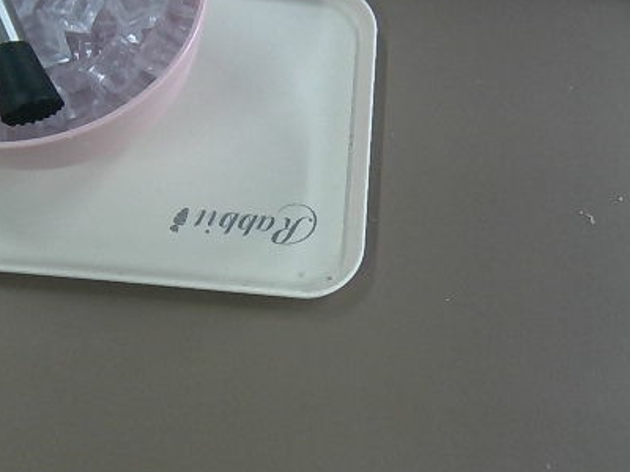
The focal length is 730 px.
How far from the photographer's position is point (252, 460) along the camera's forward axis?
40.1 cm

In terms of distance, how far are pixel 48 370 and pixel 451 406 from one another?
229mm

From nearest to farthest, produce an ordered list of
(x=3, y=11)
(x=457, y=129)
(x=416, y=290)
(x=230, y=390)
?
(x=3, y=11), (x=230, y=390), (x=416, y=290), (x=457, y=129)

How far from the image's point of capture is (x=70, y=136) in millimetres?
349

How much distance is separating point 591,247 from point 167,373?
27.1cm

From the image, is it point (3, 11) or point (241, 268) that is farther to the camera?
point (241, 268)

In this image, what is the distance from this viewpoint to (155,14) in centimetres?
41.0

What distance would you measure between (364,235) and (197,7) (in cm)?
15.8

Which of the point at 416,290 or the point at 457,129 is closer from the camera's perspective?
the point at 416,290

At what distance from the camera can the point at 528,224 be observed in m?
0.460

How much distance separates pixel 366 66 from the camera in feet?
1.592

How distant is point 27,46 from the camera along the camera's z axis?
379 millimetres

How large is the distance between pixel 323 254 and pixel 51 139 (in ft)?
0.551

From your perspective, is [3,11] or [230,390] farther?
[230,390]

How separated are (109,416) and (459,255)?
0.738 feet

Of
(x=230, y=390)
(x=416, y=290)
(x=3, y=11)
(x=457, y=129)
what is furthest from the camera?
(x=457, y=129)

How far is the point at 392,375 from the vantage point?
1.383 feet

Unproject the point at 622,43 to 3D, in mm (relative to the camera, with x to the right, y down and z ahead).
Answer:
(216, -135, 512)

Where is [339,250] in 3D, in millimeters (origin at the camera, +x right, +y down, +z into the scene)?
(15, 9, 442)

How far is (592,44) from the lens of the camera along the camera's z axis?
510mm

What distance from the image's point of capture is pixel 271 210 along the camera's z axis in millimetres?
448

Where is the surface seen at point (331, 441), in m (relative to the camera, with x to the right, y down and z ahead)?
(0.009, 0.116, 0.407)

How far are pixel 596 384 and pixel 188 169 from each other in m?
0.278
